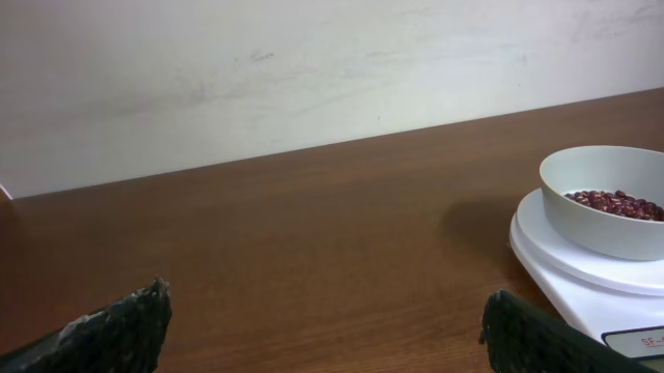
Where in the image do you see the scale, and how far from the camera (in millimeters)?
(566, 271), 264 millimeters

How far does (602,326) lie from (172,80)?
0.616m

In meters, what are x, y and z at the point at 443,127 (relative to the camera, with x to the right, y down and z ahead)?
(0.205, -0.109, 0.622)

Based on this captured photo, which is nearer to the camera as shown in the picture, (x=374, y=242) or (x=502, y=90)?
(x=374, y=242)

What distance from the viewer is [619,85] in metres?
0.630

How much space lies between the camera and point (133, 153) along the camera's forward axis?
60.3cm

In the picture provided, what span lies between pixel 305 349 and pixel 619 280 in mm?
243

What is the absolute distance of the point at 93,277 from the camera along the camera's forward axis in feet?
1.276

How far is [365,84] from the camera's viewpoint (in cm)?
58.5

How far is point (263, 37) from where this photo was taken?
53.5 centimetres

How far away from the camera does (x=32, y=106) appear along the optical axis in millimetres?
547

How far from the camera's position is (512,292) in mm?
291

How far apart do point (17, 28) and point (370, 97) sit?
55.0 cm

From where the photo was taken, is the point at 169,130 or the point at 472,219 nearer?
the point at 472,219

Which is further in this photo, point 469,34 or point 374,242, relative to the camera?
point 469,34

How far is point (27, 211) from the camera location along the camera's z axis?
563 millimetres

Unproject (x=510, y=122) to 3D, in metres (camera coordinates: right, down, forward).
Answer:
(0.318, -0.115, 0.597)

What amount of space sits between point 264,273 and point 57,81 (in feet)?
1.589
